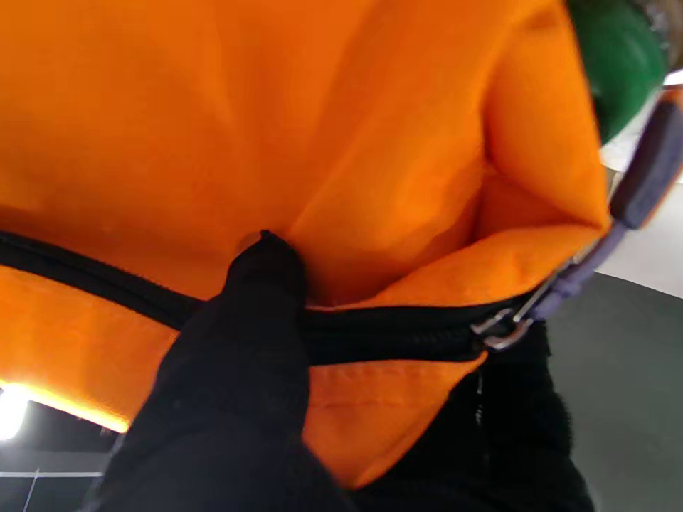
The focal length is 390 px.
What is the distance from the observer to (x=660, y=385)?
439mm

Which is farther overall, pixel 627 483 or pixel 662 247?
pixel 662 247

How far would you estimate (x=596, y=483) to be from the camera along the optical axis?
43.1 centimetres

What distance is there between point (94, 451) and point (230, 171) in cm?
362.9

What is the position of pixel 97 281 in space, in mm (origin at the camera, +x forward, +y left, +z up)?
(111, 70, -8)

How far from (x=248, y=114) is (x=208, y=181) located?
0.076 ft

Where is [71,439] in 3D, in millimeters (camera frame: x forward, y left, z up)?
(2863, 2038, -1388)

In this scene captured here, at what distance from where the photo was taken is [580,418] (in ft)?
1.532

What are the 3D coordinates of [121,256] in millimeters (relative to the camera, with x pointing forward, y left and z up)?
(122, 69, 0)

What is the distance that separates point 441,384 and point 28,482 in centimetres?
363.9

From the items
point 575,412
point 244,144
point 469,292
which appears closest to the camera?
point 469,292

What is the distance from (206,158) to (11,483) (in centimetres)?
362.2

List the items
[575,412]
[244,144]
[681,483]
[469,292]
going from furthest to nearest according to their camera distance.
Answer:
1. [575,412]
2. [681,483]
3. [244,144]
4. [469,292]

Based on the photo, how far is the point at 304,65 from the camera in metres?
0.099

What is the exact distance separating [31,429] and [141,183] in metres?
3.698

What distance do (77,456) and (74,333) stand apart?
3.548m

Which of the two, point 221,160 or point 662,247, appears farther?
point 662,247

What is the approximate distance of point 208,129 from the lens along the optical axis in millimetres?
109

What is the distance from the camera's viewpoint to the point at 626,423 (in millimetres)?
441

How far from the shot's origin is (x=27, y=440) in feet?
8.829

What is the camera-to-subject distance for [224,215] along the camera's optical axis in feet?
0.384

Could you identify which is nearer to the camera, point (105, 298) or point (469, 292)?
point (469, 292)

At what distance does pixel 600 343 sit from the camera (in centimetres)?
49.2
